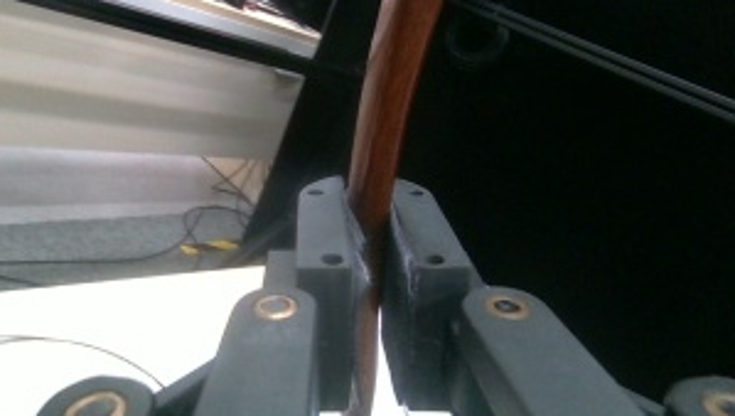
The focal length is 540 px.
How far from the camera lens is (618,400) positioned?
0.06m

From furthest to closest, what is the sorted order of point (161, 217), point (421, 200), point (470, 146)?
point (161, 217)
point (470, 146)
point (421, 200)

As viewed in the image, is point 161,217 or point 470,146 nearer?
point 470,146

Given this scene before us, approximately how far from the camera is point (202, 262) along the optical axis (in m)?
1.69

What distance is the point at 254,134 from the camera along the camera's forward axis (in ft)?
6.24

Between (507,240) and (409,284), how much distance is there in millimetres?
1406

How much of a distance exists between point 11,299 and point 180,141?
1.41 m

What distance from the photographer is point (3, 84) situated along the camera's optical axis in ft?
3.80

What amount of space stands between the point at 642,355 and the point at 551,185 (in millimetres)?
425

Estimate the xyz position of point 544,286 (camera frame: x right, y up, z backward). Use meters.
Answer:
(0.432, -0.193, -1.379)

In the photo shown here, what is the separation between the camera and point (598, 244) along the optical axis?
1300mm

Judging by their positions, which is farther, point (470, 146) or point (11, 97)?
point (470, 146)

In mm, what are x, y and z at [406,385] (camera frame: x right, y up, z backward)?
(6, -27, -83)

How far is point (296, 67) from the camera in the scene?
1.28m

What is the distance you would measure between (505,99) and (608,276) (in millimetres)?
510

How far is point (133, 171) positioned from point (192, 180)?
274mm

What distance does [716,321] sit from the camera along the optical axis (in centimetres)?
116.0

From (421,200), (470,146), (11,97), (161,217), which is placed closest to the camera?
(421,200)

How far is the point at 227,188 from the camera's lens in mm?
2181

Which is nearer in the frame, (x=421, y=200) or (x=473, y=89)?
(x=421, y=200)

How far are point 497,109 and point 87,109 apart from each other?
1106 mm

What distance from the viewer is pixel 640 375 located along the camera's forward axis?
125.0 cm

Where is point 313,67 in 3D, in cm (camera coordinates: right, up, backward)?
(-13.9, 35.4, -133.1)
